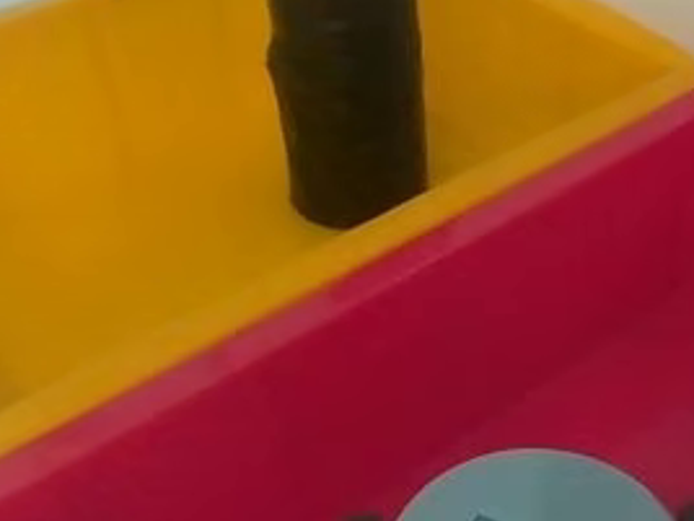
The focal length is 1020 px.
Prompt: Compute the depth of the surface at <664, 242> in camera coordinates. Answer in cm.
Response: 28.6 centimetres

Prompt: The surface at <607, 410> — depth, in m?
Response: 0.276 metres

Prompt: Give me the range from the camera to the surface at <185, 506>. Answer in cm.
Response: 21.9 centimetres

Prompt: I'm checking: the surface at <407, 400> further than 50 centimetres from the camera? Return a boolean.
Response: false

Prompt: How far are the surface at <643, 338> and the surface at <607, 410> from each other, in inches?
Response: 1.2 inches

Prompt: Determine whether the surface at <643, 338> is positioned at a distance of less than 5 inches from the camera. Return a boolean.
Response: false

